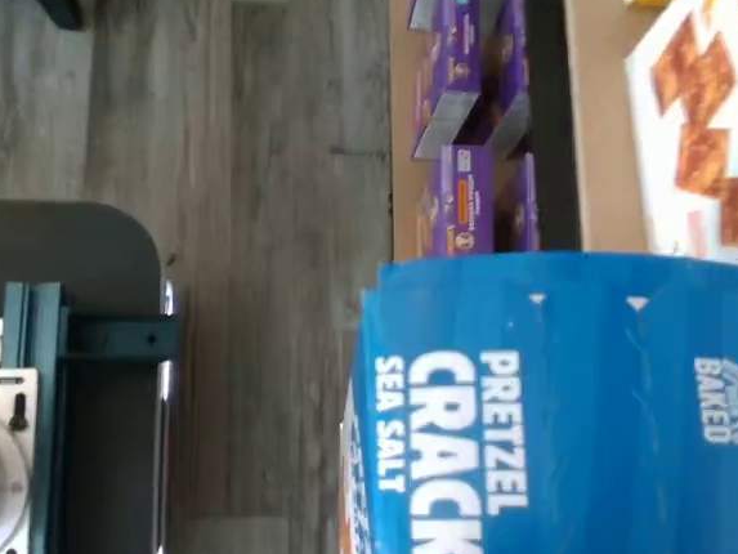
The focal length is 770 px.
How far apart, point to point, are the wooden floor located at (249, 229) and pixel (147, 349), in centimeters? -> about 42.7 cm
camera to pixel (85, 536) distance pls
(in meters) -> about 0.675 m
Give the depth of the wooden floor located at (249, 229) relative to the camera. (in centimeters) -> about 109.9 cm
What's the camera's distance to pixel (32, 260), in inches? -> about 28.8 in
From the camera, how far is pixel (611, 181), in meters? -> about 0.376 m
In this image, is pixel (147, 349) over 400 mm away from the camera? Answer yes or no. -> yes
